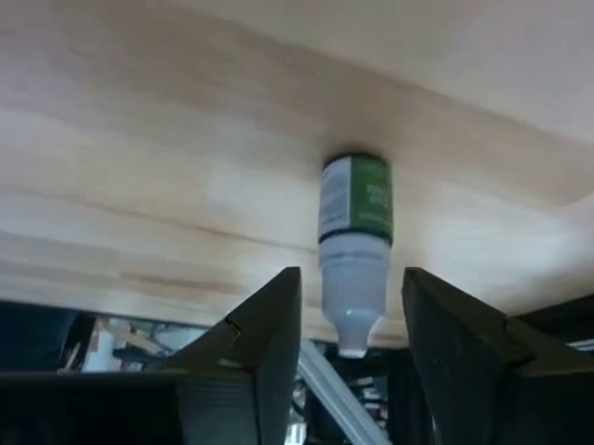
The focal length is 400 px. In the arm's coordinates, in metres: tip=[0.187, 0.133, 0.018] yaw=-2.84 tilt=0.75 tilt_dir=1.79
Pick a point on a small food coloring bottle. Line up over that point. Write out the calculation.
Small food coloring bottle: pixel (354, 211)
Where the gripper would land: (364, 195)
Gap right in the image ≈ -0.004 m
Gap up in the image ≈ 0.022 m, ignoring height (the point only appears below the landing spot because of the viewpoint)
Image right, in the arm's axes = (cos(yaw), sin(yaw)) = (cos(-2.84), sin(-2.84)) = (-0.955, -0.297)
Image up, in the arm's axes = (-sin(yaw), cos(yaw)) = (0.297, -0.955)
Move = gap right * image right + gap up * image up = -0.004 * (-0.955, -0.297) + 0.022 * (0.297, -0.955) = (0.010, -0.020) m
New position = tip + move = (0.187, 0.133) + (0.010, -0.020) = (0.197, 0.113) m
Distance to move = sqrt(0.010^2 + (-0.020)^2) = 0.022 m
Lined up before the move (within 0.02 m)? 0.022 >= 0.02, so no
